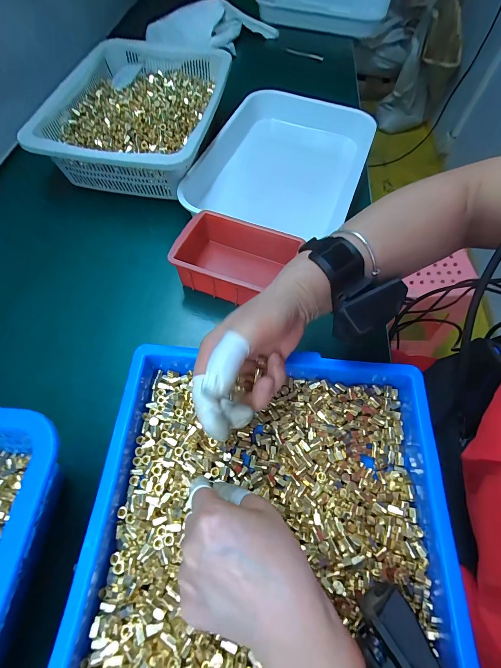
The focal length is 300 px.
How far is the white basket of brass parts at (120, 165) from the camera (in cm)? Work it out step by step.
Edges: (17, 133), (207, 133)
Real span: about 30.6 cm
Span in the image = 207 - 17 = 190 px
Distance from the camera = focal length * real span / span in the image = 300 * 30.6 / 190 = 48.3 cm
